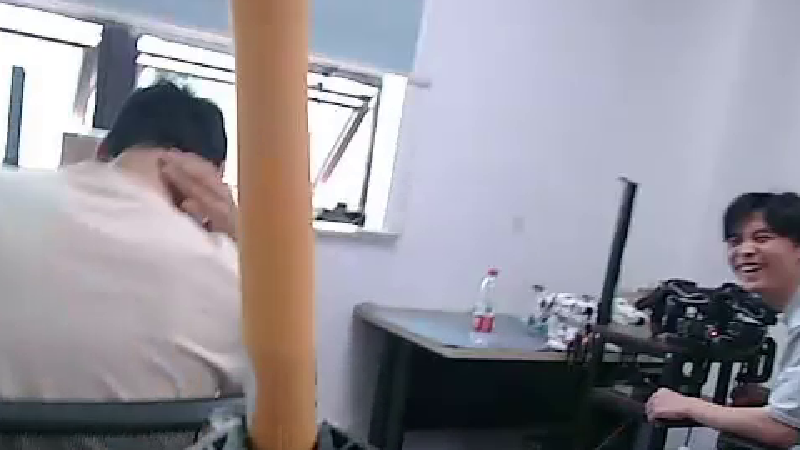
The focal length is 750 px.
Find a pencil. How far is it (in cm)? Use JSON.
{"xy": [272, 175], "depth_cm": 11.0}
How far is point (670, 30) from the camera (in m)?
3.00
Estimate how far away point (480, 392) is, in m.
2.82
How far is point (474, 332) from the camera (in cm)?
263.9
